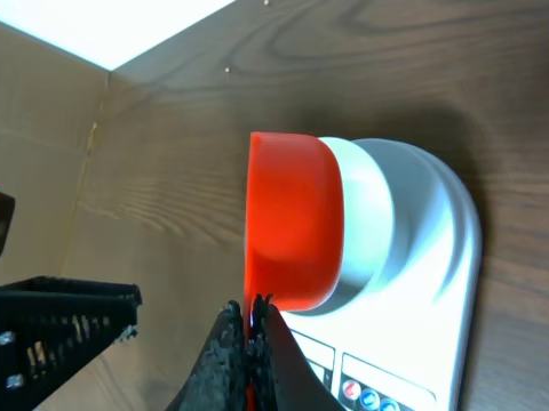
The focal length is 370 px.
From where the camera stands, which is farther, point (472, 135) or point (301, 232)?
point (472, 135)

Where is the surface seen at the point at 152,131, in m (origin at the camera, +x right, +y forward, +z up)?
(-0.217, 0.640, 0.131)

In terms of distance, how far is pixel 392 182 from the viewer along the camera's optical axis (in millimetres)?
260

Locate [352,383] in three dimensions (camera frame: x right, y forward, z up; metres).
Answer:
(0.055, 0.272, -0.127)

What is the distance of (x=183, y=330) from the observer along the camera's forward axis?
45.5 centimetres

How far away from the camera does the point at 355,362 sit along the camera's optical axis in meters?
0.272

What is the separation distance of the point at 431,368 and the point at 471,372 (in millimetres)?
26

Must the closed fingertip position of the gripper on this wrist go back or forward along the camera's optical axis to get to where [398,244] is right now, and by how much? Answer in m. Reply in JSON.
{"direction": "forward", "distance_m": 0.128}

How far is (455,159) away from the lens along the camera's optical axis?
0.905 ft

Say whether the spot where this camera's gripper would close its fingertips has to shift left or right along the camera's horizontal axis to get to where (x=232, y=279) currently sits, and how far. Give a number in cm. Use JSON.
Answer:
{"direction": "left", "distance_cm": 3.8}

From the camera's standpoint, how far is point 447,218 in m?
0.234

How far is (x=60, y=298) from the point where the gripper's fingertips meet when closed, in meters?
0.134

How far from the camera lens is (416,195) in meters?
0.248

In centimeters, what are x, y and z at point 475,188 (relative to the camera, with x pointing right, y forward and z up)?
(13.4, 26.3, 1.1)

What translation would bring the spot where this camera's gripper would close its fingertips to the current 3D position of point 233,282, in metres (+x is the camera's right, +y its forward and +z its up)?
(-0.036, 0.314, -0.051)

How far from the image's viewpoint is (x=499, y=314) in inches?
9.42

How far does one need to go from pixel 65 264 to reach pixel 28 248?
0.091 meters

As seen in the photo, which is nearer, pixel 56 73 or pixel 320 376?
pixel 320 376

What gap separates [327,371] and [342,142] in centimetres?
17.3

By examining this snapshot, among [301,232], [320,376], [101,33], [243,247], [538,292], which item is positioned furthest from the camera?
[101,33]

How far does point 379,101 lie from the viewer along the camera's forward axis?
330mm

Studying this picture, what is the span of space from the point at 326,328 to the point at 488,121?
187 millimetres

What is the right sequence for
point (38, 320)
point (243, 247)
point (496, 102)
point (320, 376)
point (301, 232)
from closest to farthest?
point (301, 232), point (38, 320), point (496, 102), point (320, 376), point (243, 247)

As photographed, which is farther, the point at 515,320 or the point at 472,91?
the point at 472,91

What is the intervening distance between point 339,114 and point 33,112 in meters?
0.746

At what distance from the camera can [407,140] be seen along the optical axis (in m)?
0.304

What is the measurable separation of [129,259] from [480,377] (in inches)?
20.22
